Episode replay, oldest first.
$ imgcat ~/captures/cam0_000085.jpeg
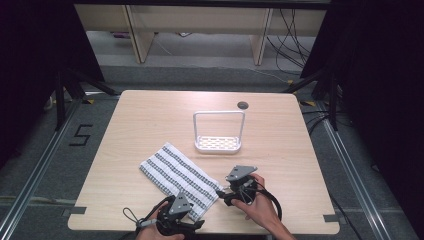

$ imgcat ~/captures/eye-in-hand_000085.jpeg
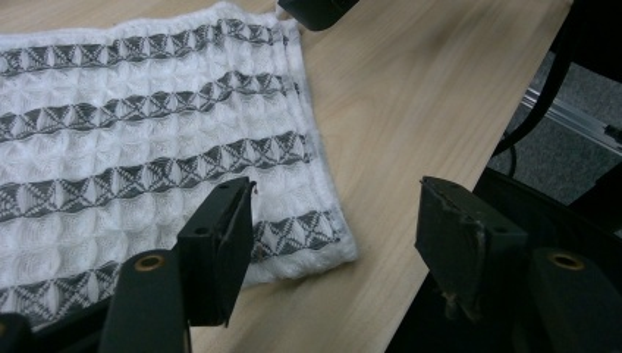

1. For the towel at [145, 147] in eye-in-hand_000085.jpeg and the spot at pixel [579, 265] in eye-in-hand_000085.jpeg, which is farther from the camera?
The towel at [145, 147] in eye-in-hand_000085.jpeg
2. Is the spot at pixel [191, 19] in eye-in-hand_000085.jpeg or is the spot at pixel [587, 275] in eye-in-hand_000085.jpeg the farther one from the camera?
The spot at pixel [191, 19] in eye-in-hand_000085.jpeg
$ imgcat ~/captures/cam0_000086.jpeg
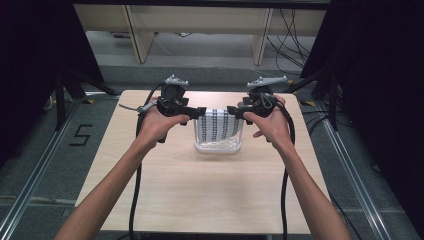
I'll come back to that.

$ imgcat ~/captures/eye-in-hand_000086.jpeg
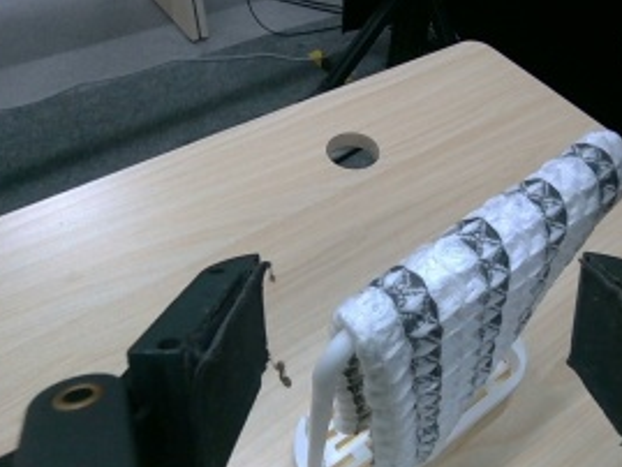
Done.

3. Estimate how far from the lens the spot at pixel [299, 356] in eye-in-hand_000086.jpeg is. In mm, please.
Approximately 341 mm
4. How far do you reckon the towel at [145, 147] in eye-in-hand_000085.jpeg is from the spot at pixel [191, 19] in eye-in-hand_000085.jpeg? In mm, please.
Approximately 75 mm
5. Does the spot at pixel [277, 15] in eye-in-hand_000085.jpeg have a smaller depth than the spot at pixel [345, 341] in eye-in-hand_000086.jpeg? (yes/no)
No
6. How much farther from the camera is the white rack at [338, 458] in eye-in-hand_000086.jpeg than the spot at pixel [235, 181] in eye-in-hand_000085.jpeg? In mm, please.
196 mm
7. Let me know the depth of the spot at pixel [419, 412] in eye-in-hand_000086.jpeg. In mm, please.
Approximately 171 mm
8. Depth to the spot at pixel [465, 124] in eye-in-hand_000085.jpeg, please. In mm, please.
Approximately 156 mm
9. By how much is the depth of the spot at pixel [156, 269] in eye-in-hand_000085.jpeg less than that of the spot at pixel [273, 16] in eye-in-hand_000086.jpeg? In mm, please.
1670 mm
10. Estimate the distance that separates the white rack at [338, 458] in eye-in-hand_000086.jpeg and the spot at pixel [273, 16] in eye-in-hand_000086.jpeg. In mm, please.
Approximately 1681 mm
